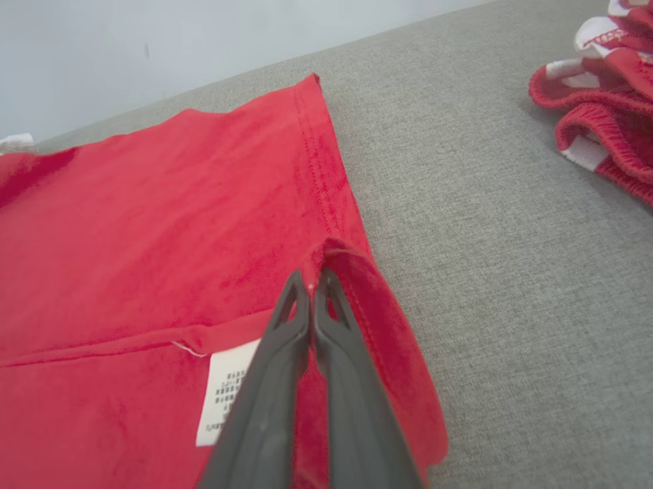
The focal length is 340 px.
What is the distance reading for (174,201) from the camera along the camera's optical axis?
202 millimetres

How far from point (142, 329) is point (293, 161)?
11.9 cm

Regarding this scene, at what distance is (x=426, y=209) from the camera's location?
0.165 metres

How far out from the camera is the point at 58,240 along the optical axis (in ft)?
0.672

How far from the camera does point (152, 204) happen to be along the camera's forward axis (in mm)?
206

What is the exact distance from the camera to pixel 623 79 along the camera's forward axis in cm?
15.1

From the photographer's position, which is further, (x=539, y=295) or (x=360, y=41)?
(x=360, y=41)

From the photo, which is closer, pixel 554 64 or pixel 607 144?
pixel 607 144

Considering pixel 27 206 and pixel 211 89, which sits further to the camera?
pixel 211 89

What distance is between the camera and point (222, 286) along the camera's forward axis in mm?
157

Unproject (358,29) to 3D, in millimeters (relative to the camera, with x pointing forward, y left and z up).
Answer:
(444, -41, 274)

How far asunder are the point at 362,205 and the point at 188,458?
0.134 metres

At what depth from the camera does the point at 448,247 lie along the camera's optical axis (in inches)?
5.94

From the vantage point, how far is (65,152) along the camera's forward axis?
258 millimetres

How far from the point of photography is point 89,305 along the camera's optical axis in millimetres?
166

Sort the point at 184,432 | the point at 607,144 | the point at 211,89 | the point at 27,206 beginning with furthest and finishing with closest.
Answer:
1. the point at 211,89
2. the point at 27,206
3. the point at 607,144
4. the point at 184,432

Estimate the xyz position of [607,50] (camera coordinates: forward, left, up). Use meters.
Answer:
(0.151, -0.126, 0.087)

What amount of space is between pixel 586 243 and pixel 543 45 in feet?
0.594

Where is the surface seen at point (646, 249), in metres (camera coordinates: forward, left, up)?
(0.137, -0.134, -0.002)

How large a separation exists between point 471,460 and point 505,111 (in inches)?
7.35

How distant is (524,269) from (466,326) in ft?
0.119

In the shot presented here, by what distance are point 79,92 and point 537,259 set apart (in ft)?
1.793

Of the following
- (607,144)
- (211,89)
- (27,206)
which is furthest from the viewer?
(211,89)
